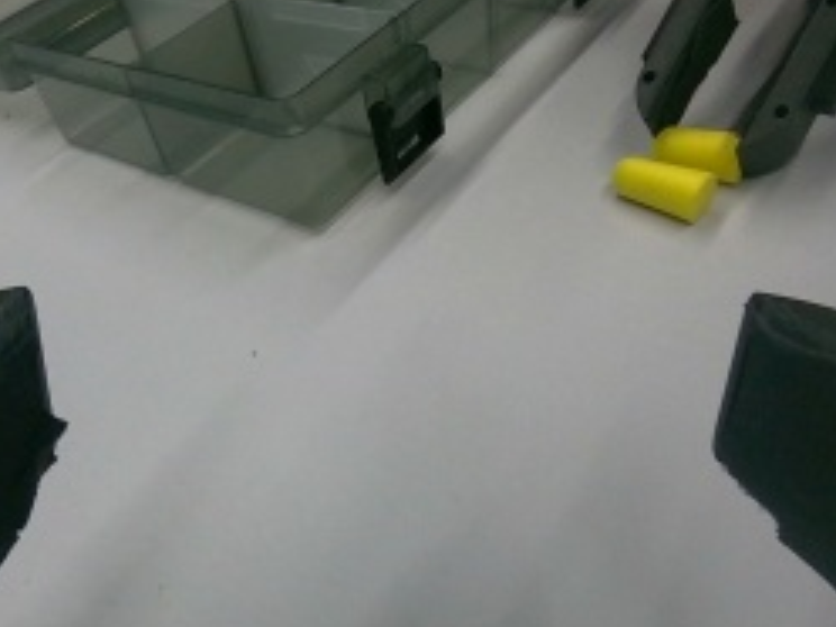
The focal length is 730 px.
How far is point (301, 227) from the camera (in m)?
0.213
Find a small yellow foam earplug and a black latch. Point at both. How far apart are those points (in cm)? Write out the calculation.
Small yellow foam earplug: pixel (662, 187), depth ≈ 18.3 cm
Black latch: pixel (399, 89), depth ≈ 19.5 cm
Difference across the image ≈ 7.1 cm
Depth difference = 19.5 - 18.3 = 1.2 cm
Distance = √(difference across the image² + depth difference²) = √(7.1² + 1.2²) = 7.2 cm
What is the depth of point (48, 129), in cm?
28.4
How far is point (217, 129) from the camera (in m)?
0.202
